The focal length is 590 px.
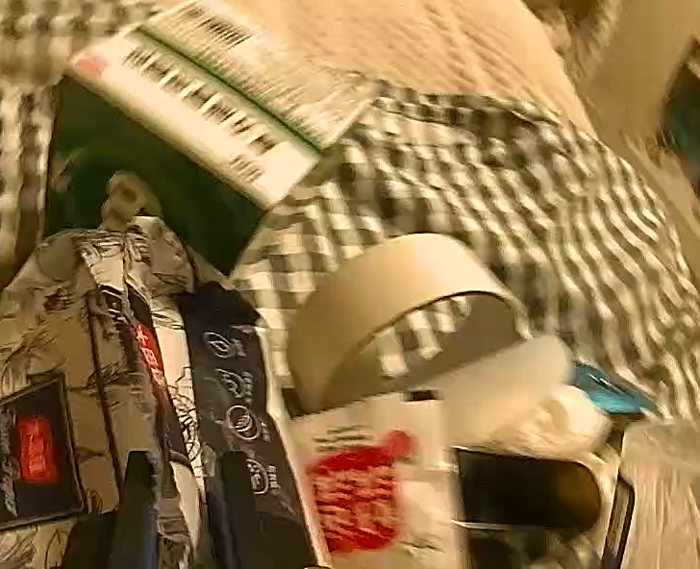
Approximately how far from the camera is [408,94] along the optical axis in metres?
0.369

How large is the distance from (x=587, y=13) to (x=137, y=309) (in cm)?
175.8

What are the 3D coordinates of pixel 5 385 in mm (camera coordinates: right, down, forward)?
(-84, 25, 126)

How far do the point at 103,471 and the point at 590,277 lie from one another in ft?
0.987

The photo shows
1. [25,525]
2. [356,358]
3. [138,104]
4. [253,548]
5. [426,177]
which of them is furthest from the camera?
[426,177]

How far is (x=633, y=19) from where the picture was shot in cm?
204.4

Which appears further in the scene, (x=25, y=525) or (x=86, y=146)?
(x=86, y=146)

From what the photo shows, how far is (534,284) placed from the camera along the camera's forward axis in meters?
0.320

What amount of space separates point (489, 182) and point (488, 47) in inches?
5.09

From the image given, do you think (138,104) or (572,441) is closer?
(138,104)

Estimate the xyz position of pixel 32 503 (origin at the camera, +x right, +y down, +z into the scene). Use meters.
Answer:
(-0.067, 0.048, 0.109)

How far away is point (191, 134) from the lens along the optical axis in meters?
0.156

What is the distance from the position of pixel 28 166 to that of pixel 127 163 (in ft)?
0.302

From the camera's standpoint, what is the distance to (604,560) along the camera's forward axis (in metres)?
0.220

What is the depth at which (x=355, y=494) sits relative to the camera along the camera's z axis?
16.4 centimetres

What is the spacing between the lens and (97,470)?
0.109 metres

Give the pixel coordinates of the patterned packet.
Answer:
(99,355)

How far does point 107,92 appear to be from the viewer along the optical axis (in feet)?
0.509
